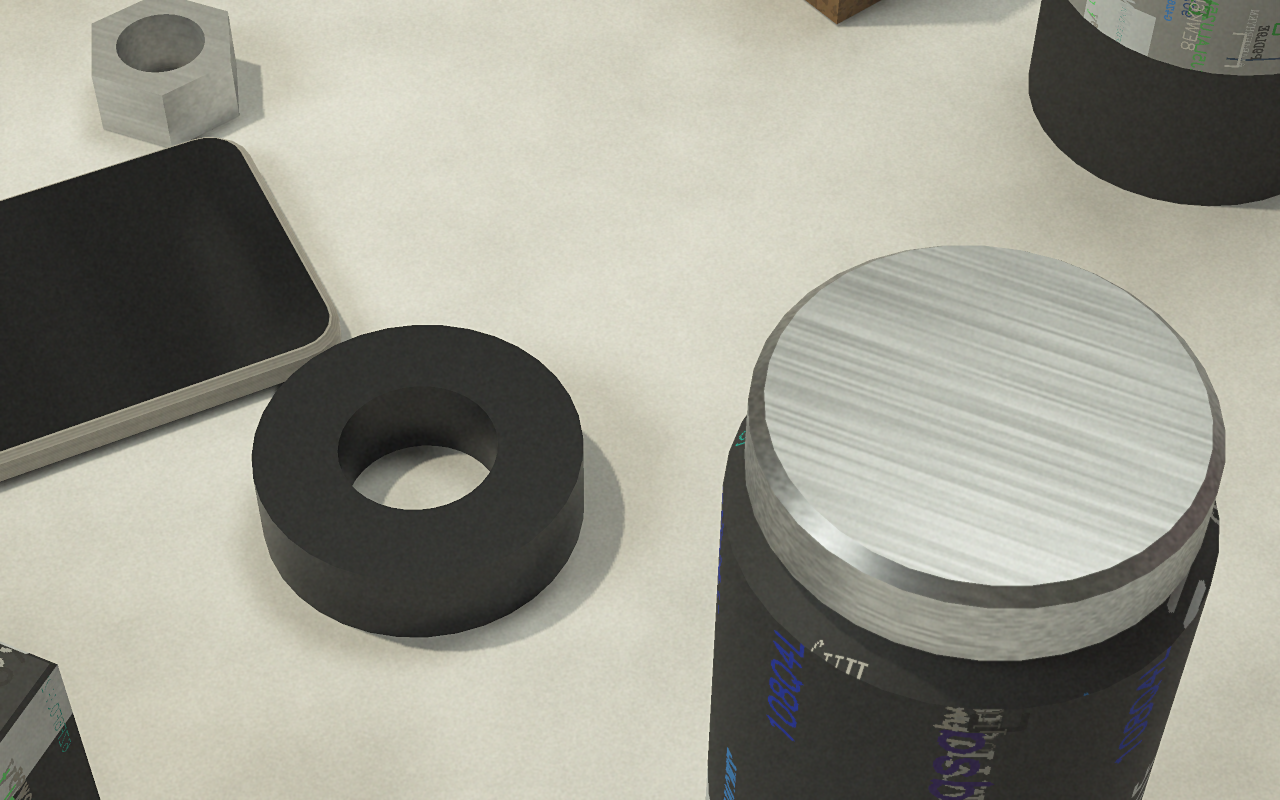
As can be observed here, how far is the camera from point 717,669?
1.120 feet

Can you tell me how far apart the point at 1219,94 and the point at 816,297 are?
0.235 meters

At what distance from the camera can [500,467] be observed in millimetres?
468

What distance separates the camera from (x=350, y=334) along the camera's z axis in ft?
1.696

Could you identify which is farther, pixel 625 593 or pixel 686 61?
pixel 686 61

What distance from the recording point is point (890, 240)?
1.762ft

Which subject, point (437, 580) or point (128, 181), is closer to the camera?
point (437, 580)

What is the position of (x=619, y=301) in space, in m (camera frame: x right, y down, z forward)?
(-0.005, -0.022, 0.524)

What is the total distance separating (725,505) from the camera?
31.7cm

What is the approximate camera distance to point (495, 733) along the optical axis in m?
0.450

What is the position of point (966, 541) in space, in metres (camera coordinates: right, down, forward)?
(0.040, 0.017, 0.289)

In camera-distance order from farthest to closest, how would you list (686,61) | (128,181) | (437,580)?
(686,61) > (128,181) > (437,580)

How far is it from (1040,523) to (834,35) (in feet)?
1.019

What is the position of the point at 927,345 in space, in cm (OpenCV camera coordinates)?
(3.8, -0.7, 31.0)

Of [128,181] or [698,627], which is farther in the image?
[128,181]

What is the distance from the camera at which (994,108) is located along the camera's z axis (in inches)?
22.29

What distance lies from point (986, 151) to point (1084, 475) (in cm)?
27.1

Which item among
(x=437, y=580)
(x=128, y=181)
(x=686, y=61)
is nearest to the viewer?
(x=437, y=580)

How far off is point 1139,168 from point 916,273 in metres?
0.239

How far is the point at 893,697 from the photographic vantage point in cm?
29.9

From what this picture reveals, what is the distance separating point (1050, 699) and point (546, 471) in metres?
0.186

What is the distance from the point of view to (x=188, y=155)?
1.777ft

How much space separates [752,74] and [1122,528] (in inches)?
11.82
